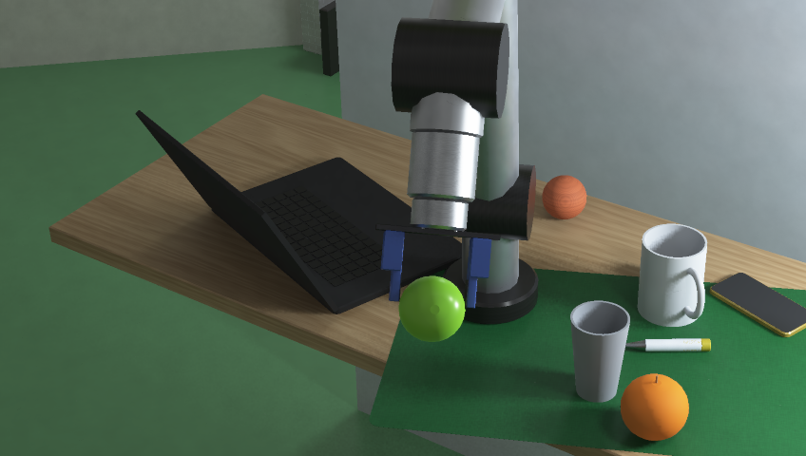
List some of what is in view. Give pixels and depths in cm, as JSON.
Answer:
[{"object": "marker", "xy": [671, 345], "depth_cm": 197.4}, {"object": "mug", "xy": [672, 275], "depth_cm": 198.6}]

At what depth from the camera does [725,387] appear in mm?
1919

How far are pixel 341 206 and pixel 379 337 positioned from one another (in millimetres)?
327

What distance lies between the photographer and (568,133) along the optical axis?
2.596m

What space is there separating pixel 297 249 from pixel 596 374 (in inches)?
20.96

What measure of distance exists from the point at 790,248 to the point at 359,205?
2.343ft

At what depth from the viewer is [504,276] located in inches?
80.24

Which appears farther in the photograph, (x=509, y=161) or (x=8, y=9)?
(x=8, y=9)

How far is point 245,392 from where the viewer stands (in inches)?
131.64

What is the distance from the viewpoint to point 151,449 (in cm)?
318.9

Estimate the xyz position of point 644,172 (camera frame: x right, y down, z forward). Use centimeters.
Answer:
(40.9, -9.4, 254.1)

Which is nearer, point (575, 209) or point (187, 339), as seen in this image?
point (575, 209)

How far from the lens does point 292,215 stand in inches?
89.50

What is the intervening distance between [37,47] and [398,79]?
341.7cm

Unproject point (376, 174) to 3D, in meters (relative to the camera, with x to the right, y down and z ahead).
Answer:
(-0.042, -0.086, 2.396)

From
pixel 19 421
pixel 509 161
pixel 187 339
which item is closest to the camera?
pixel 509 161

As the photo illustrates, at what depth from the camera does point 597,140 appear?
8.422 feet

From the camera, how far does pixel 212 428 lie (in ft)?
10.635
